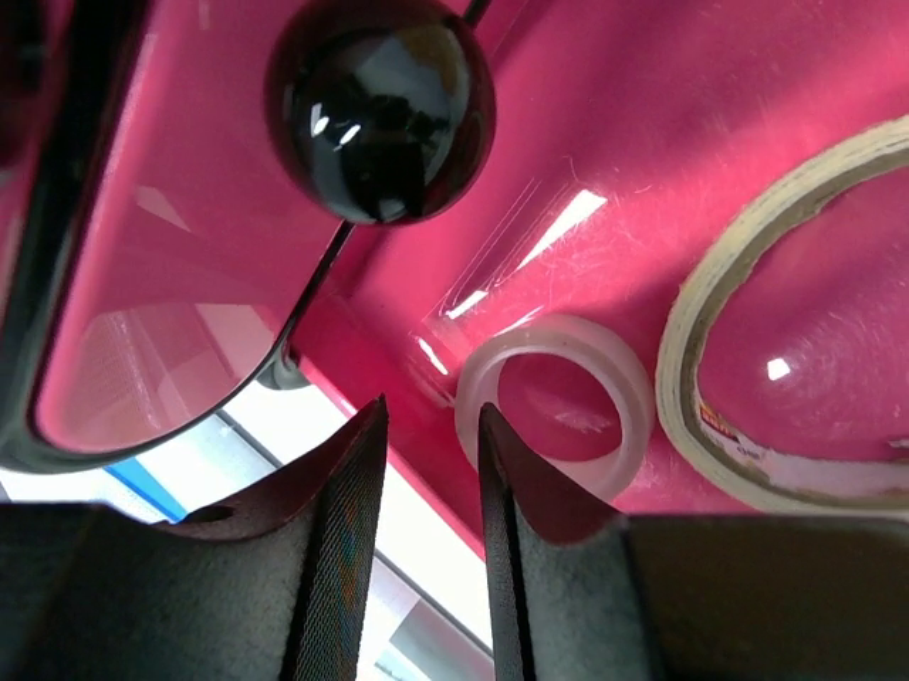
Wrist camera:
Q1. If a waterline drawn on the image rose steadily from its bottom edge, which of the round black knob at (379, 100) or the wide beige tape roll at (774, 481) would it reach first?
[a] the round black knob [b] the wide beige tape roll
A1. b

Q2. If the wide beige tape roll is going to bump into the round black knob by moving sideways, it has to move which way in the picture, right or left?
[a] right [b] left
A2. b

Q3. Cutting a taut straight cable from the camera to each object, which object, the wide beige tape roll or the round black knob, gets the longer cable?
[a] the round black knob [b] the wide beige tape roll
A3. b

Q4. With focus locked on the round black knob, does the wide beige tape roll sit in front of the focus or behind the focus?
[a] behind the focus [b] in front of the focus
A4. a

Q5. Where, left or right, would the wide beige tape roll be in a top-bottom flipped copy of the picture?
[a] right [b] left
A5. a

